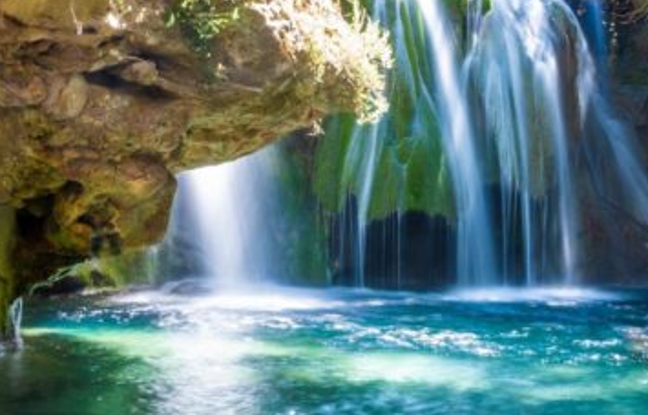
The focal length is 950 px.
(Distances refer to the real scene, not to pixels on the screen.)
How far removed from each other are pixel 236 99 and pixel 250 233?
912 centimetres

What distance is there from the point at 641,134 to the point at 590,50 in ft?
6.05

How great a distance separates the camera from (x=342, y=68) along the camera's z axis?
289 inches

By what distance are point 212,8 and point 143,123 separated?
0.93m

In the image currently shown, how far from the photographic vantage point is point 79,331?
35.9 feet

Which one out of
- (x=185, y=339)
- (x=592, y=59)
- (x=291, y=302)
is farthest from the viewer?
(x=592, y=59)

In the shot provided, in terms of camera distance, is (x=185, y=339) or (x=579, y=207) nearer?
(x=185, y=339)

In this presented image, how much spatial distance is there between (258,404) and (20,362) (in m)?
2.69

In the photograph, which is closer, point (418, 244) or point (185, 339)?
point (185, 339)

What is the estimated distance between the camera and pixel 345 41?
24.4ft

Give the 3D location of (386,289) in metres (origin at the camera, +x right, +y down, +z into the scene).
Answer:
(1.02, 1.34, 15.31)

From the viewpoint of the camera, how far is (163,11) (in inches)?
246

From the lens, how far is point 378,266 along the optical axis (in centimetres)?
1563

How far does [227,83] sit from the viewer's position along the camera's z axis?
6.60 metres

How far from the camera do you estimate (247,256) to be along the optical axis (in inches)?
622

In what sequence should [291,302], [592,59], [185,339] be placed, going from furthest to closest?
[592,59] > [291,302] > [185,339]

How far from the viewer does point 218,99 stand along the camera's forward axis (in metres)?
6.75

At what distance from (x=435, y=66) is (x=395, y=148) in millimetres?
1559

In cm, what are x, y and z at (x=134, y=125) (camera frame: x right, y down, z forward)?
(-129, -56, 660)

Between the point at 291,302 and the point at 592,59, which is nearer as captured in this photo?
the point at 291,302

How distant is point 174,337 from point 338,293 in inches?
175

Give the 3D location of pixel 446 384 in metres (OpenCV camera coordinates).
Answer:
(1.07, 1.54, 8.15)

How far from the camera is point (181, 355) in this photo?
9.59 meters
